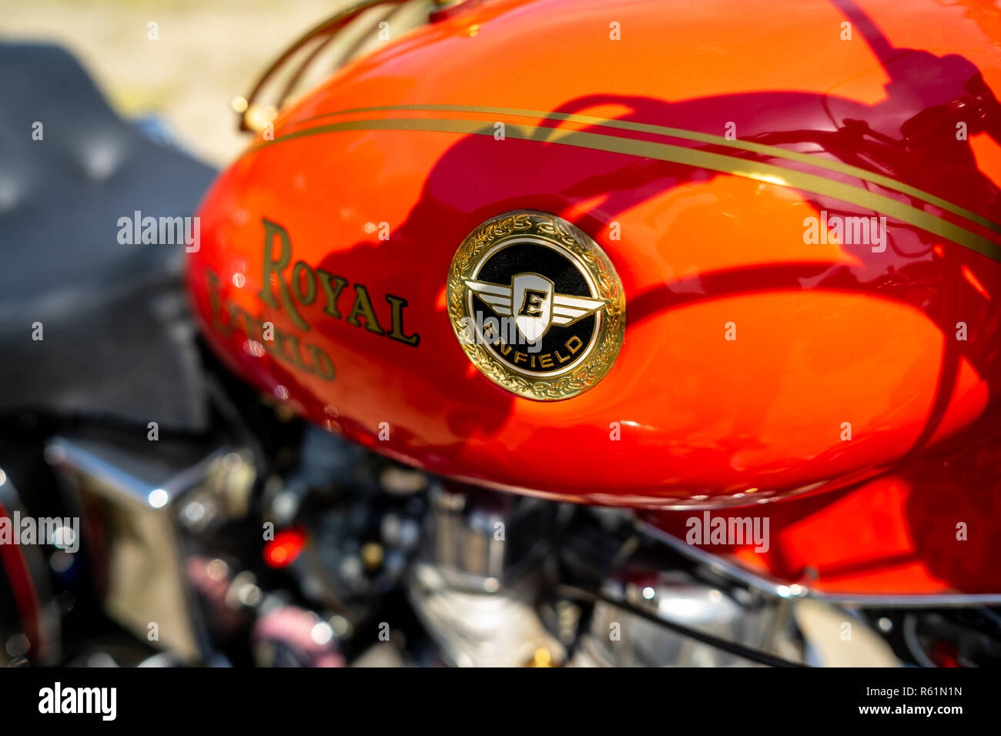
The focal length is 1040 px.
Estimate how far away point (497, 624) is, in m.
0.645
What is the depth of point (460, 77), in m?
0.473
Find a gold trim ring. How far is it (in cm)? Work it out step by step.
Position in the image: (573, 255)
Edge pixels: (484, 222), (594, 385)
Size in the image = √((594 - 484)² + (385 - 222)²) = 197 px
Actual size ≈ 8.3 cm
Depth = focal length · actual size / size in the image = 1040 · 8.3 / 197 = 43.8 cm
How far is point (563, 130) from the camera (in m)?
0.437
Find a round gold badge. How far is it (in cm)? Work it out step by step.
Position in the image: (536, 305)
Edge pixels: (483, 222), (590, 386)
Size in the image = √((590 - 483)² + (386 - 222)²) = 196 px
Actual size ≈ 8.3 cm
Depth = focal length · actual size / size in the image = 1040 · 8.3 / 196 = 44.0 cm
